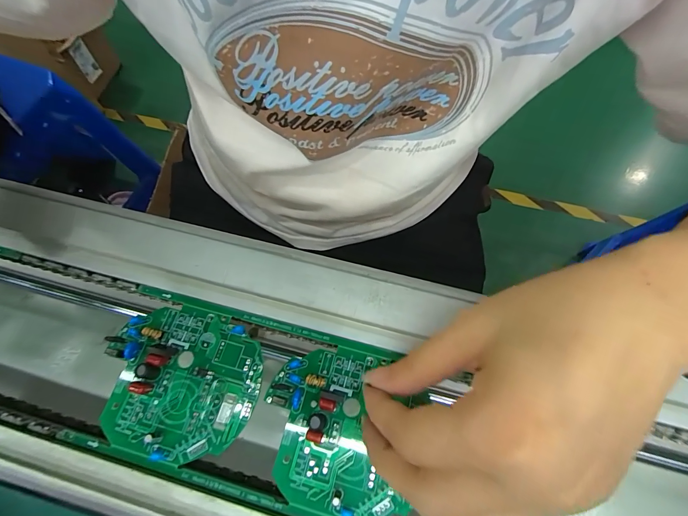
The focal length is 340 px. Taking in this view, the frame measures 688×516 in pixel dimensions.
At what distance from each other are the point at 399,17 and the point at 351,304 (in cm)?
15.3

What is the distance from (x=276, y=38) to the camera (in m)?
0.185

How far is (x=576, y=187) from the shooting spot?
1046 mm

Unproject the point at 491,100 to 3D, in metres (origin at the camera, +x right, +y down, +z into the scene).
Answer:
(0.087, -0.093, 0.198)

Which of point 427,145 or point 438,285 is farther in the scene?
point 427,145

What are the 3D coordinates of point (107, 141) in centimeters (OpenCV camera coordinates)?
(-57.8, -28.4, 82.0)

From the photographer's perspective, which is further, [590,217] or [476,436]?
[590,217]

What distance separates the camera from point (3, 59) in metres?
0.630

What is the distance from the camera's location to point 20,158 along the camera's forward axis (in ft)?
2.210

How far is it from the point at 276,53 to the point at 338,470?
0.235 meters

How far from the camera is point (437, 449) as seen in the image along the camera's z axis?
4.59 inches

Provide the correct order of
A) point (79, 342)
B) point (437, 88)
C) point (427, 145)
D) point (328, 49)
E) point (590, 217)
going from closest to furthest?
1. point (328, 49)
2. point (437, 88)
3. point (427, 145)
4. point (79, 342)
5. point (590, 217)

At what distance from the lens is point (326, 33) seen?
0.583 ft

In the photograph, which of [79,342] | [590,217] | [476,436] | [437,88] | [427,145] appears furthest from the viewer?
[590,217]

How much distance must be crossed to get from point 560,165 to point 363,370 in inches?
45.22

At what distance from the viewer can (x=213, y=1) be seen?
17.0 cm

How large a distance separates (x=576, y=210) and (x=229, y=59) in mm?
1153

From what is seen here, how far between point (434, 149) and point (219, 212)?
0.316m

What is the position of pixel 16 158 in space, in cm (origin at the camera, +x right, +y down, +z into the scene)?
(-64.6, -19.5, 66.1)

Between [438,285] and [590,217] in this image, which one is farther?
[590,217]

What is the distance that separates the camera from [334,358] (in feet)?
0.678

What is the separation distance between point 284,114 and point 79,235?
0.165 m

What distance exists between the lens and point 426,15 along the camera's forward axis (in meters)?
0.158
